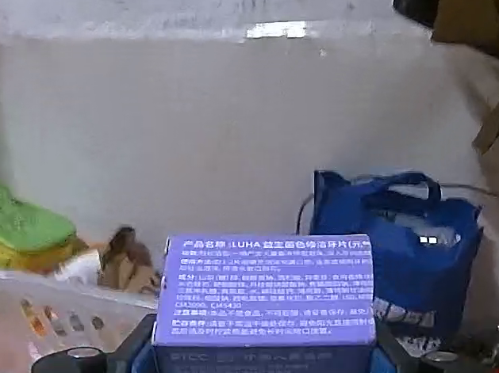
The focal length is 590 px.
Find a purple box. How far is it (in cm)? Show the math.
Pixel: (266, 325)
Opposite edges: (154, 332), (374, 332)
Apparent size = 374 - 154 = 220 px
Actual size: about 4.5 cm
Distance from the camera = focal length * actual size / apparent size = 590 * 4.5 / 220 = 12.1 cm
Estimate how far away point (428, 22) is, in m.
0.67
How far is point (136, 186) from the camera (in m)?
1.05
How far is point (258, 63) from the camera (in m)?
0.93
